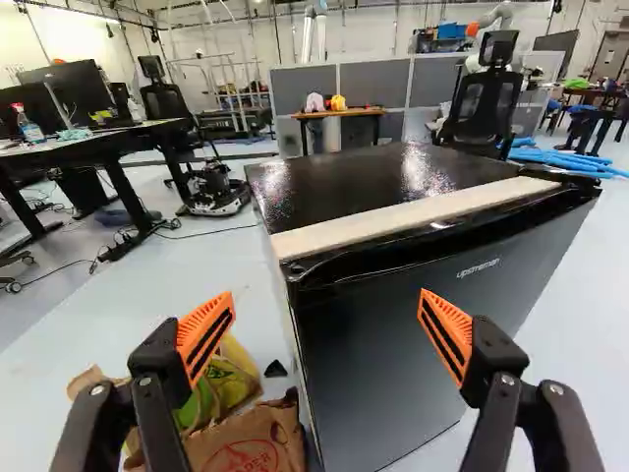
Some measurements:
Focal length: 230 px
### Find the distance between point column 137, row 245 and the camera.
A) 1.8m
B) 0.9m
A

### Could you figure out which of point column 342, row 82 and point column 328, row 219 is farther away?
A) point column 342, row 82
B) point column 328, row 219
A

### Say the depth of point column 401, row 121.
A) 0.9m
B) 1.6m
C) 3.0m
C

